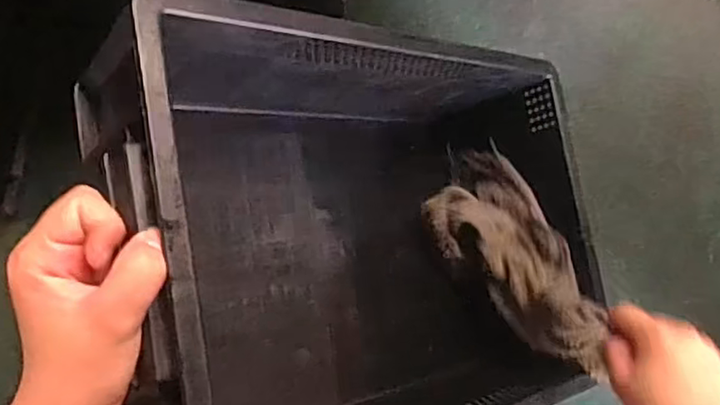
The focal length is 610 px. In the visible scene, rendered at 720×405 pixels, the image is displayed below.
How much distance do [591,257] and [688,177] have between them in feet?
0.511

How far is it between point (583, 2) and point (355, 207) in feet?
0.976

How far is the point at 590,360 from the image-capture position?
0.426 m

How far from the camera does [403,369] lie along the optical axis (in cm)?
49.3

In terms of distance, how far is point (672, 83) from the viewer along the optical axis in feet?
1.799

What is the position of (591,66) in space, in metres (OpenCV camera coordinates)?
(0.213, -0.126, 0.561)

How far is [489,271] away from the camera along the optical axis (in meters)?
0.491

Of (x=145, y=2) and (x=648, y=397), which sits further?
(x=648, y=397)

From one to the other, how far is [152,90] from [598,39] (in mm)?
439

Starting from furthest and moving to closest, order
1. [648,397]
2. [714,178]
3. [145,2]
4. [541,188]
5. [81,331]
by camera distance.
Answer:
1. [714,178]
2. [541,188]
3. [648,397]
4. [145,2]
5. [81,331]

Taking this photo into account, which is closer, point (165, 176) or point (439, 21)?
point (165, 176)

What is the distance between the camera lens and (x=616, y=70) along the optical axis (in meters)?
0.556

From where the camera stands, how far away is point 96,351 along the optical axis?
0.246 m

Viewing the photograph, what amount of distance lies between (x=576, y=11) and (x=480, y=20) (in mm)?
88

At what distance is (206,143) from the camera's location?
1.314ft

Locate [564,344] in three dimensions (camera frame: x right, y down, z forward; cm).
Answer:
(14.6, 10.1, 43.4)

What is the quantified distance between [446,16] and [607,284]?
290 millimetres

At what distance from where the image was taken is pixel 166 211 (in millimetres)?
262

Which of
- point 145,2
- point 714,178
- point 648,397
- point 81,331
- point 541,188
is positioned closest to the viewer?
point 81,331

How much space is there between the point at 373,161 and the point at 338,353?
155 mm

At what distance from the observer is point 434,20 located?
1.910ft

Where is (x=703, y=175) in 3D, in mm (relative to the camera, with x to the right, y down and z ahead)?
(306, -24, 541)

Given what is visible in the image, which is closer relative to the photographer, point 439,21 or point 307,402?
point 307,402
